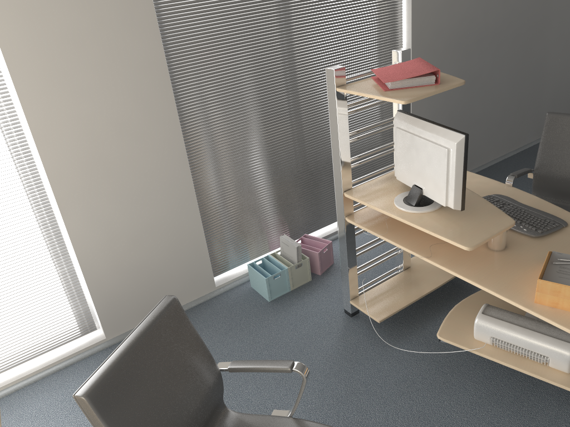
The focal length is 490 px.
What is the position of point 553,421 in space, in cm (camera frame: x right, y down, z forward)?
(127, 98, 233)

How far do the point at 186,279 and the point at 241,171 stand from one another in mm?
832

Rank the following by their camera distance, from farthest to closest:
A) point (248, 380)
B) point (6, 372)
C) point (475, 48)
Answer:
point (475, 48) → point (6, 372) → point (248, 380)

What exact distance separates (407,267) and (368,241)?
672 mm

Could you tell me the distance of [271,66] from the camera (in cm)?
330

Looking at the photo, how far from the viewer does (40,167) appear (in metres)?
2.76

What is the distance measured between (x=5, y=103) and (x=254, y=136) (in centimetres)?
149

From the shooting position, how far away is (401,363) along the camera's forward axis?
2.76 meters

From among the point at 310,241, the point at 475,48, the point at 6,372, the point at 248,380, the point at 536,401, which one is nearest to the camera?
the point at 536,401

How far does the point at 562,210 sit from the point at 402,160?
0.89 meters

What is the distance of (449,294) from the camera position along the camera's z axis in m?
3.24

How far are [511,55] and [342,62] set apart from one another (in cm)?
202

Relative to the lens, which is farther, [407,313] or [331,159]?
[331,159]

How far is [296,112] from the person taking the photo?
11.6 ft

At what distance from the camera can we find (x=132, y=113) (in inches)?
111

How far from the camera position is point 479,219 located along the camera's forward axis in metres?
2.31

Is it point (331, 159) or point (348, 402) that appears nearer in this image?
point (348, 402)

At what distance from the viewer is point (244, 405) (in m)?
2.63

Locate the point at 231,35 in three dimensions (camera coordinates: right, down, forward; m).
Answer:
(-0.33, -1.11, 3.07)

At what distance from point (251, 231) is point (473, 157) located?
8.11ft

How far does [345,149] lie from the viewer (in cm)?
266

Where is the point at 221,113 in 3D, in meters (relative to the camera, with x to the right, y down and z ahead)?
(-0.41, -0.65, 3.20)

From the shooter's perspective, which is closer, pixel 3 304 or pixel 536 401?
pixel 536 401
